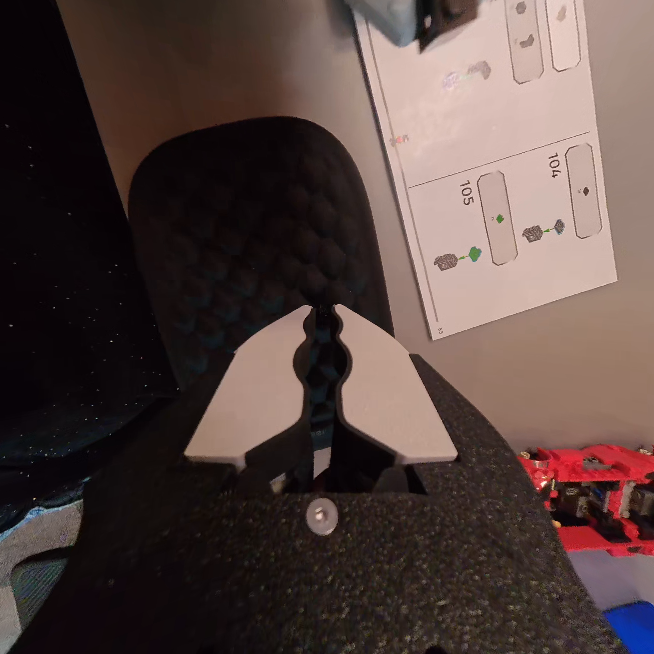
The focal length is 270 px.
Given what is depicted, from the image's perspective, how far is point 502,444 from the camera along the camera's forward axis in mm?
67

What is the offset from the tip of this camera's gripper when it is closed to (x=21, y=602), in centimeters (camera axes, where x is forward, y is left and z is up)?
(8.4, 25.3, -23.8)

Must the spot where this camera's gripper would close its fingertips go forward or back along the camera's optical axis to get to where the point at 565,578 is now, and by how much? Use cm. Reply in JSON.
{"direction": "back", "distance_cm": 9.8}

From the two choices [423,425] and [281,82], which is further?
[281,82]

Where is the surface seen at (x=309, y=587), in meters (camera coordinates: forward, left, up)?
(0.042, 0.003, -0.040)

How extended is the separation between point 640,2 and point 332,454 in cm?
31.7

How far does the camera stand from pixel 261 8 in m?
0.140

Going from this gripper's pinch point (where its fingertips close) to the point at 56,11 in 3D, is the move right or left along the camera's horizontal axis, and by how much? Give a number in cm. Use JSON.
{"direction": "left", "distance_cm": 13.1}

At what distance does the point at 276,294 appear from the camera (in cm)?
14.6

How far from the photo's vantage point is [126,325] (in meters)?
0.164

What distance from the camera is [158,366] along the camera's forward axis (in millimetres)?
185

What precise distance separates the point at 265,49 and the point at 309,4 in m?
0.031

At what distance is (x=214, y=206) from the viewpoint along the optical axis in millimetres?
138

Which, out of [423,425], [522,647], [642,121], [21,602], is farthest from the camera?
[21,602]

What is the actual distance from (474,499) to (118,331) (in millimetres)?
191

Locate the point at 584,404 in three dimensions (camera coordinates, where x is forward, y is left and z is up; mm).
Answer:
(193, -181, -54)

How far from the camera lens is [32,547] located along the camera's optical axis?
0.859 m

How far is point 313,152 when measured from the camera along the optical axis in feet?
0.450

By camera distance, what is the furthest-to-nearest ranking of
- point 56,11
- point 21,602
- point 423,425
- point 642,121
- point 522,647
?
point 21,602 → point 642,121 → point 56,11 → point 423,425 → point 522,647

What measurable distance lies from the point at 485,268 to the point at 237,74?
17.7 cm

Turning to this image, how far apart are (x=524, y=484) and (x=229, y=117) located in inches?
7.68

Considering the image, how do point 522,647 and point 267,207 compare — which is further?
point 267,207

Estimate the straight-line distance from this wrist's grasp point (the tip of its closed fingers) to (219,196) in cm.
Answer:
7.7

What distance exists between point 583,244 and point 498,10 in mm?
140

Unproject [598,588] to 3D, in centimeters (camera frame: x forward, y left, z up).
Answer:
(21.9, -21.7, -20.9)

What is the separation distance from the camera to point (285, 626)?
0.126 feet

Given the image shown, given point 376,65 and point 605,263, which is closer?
point 376,65
